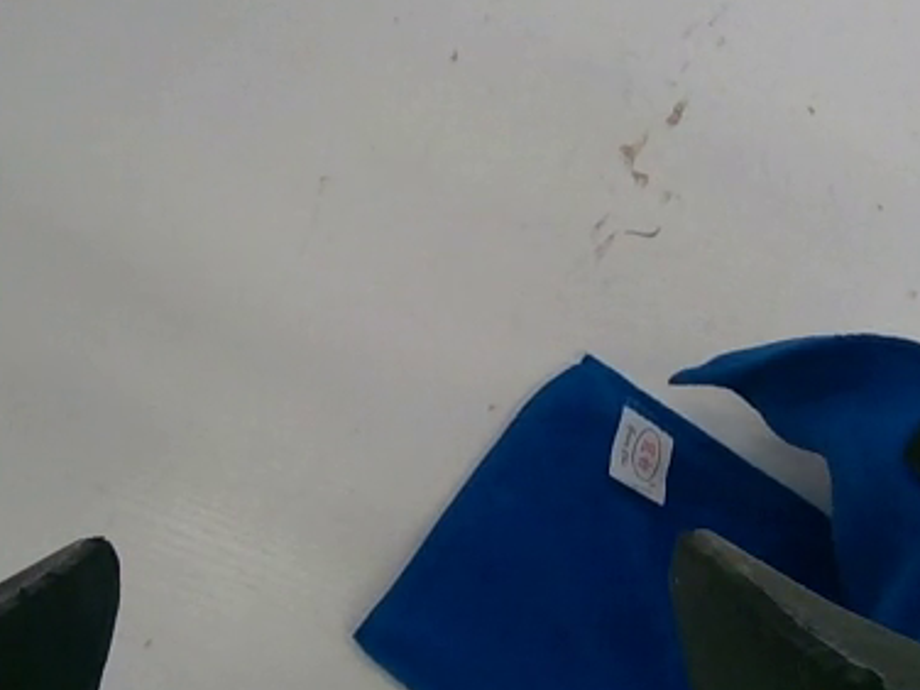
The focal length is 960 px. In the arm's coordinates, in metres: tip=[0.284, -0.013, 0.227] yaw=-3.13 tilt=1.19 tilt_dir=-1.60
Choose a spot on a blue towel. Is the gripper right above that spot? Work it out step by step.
Blue towel: at (522, 622)
Spot straight below the gripper: (356, 659)
Offset right in the picture ≈ 0.061 m
Offset up in the picture ≈ 0.013 m
Picture right, in the arm's axes = (cos(yaw), sin(yaw)) = (cos(-3.13), sin(-3.13)) = (-1.000, -0.012)
Picture up, in the arm's axes = (-sin(yaw), cos(yaw)) = (0.012, -1.000)
Move = offset right × picture right + offset up × picture up = 0.061 × (-1.000, -0.012) + 0.013 × (0.012, -1.000) = (-0.061, -0.014) m
Goal = tip + move = (0.284, -0.013) + (-0.061, -0.014) = (0.223, -0.027) m
Distance to move = √((-0.061)² + (-0.014)²) = 0.063 m
Lined up (within 0.02 m)? 0.063 ≥ 0.02, so no
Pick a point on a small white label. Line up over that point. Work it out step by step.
Small white label: at (642, 448)
Spot straight below the gripper: (356, 659)
Offset right in the picture ≈ 0.113 m
Offset up in the picture ≈ 0.083 m
Picture right, in the arm's axes = (cos(yaw), sin(yaw)) = (cos(-3.13), sin(-3.13)) = (-1.000, -0.012)
Picture up, in the arm's axes = (-sin(yaw), cos(yaw)) = (0.012, -1.000)
Move = offset right × picture right + offset up × picture up = 0.113 × (-1.000, -0.012) + 0.083 × (0.012, -1.000) = (-0.112, -0.084) m
Goal = tip + move = (0.284, -0.013) + (-0.112, -0.084) = (0.172, -0.097) m
Distance to move = √((-0.112)² + (-0.084)²) = 0.140 m
Already lined up (within 0.02 m)? 0.140 ≥ 0.02, so no
